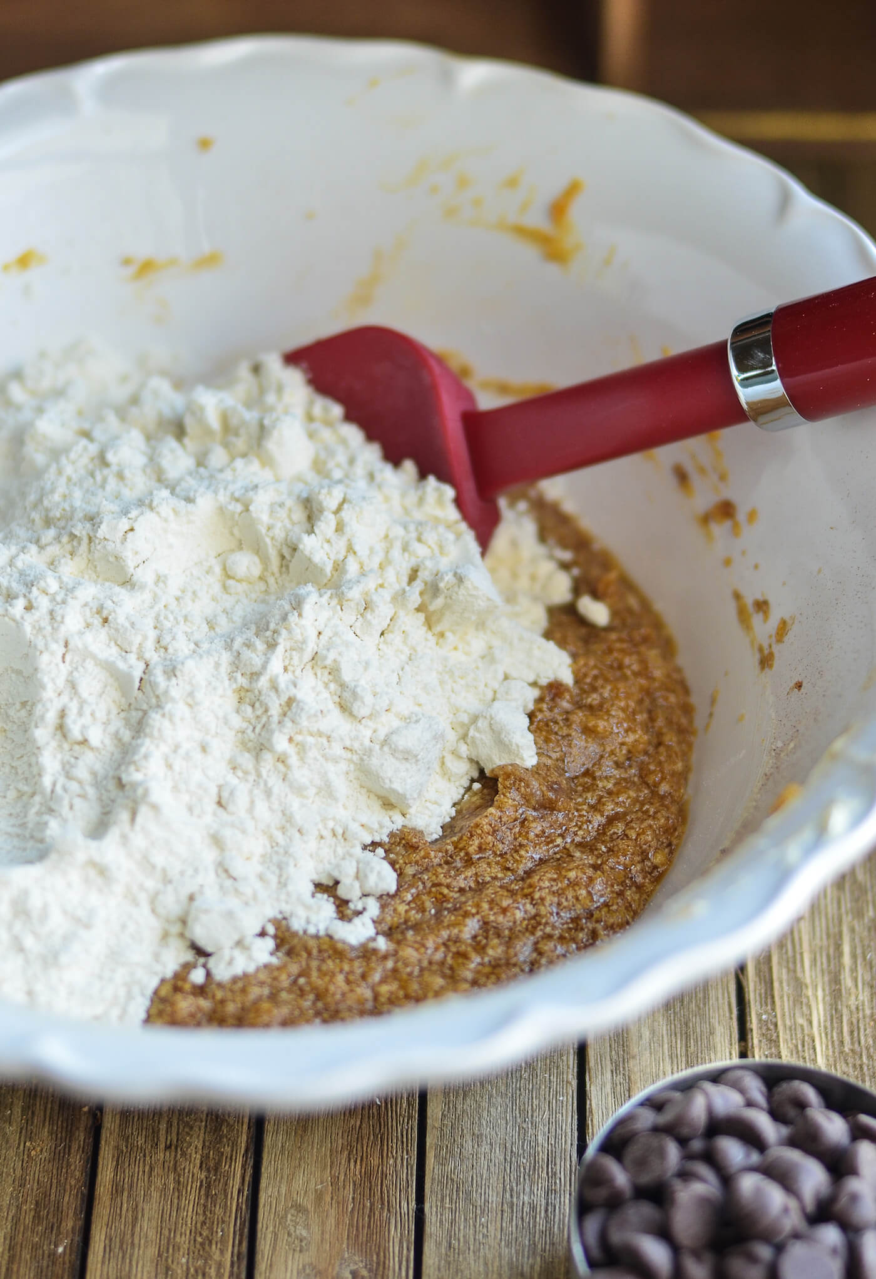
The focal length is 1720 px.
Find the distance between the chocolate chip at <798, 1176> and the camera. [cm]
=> 29.9 cm, roughly.
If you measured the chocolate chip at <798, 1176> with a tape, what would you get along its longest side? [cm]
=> It comes to about 1.3 cm.
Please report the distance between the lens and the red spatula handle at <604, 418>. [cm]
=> Roughly 38.0 cm from the viewpoint.
